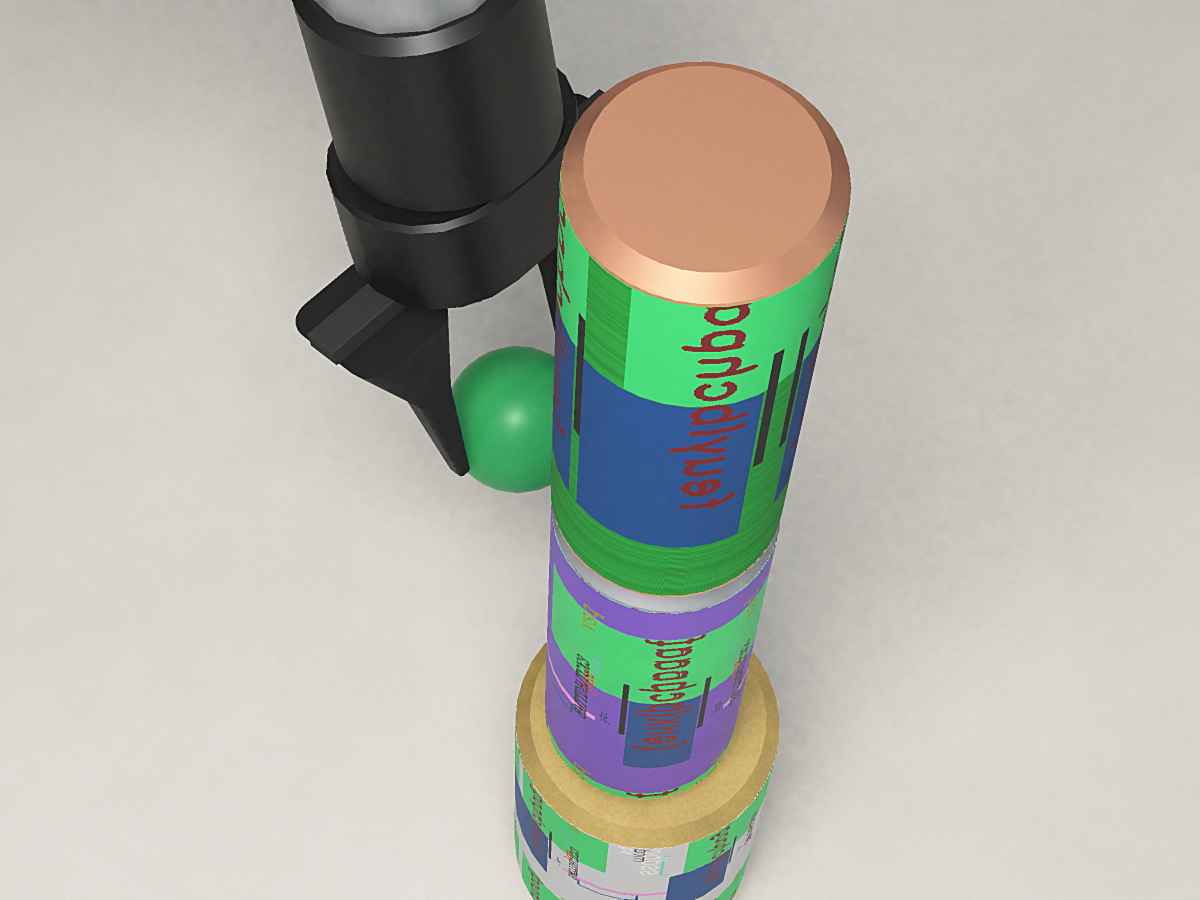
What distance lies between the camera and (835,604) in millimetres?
813

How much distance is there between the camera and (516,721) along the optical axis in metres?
0.68

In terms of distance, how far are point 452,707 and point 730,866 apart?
0.406ft

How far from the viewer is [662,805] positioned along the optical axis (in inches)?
26.09

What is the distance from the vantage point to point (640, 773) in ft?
2.10

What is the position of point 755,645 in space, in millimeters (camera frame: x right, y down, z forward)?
(52, 65, 805)

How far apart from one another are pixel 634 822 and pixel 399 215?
182 millimetres

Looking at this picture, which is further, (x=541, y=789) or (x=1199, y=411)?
(x=1199, y=411)

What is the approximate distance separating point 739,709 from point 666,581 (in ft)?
0.50

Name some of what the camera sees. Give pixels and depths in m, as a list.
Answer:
- can [688,319]: 0.434 m

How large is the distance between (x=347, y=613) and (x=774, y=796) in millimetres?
153

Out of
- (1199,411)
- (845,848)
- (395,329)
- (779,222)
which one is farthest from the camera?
(1199,411)

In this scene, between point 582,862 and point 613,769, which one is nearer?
point 613,769

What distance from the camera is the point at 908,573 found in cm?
81.9

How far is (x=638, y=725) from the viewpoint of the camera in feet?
2.00

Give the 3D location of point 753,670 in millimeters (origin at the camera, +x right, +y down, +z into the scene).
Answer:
(43, 62, 682)

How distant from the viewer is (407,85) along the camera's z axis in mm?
551

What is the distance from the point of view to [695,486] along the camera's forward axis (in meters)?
0.49
